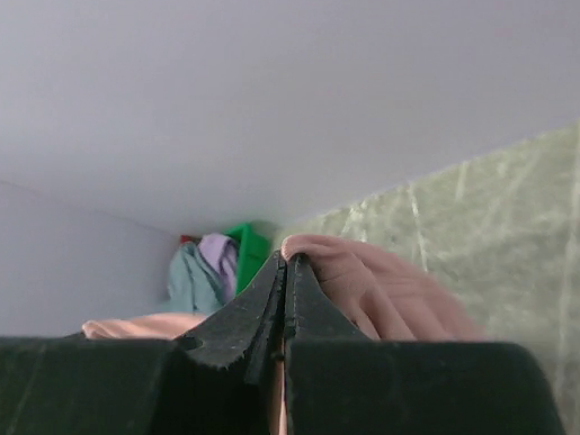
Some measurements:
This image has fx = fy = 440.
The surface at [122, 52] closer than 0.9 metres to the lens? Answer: Yes.
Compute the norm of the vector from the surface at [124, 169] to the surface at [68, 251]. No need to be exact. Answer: Approximately 0.27 metres.
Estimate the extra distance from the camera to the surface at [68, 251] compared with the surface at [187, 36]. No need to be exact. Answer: 0.44 metres, approximately.
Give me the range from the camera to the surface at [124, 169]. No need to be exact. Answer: It's roughly 0.73 metres from the lens.
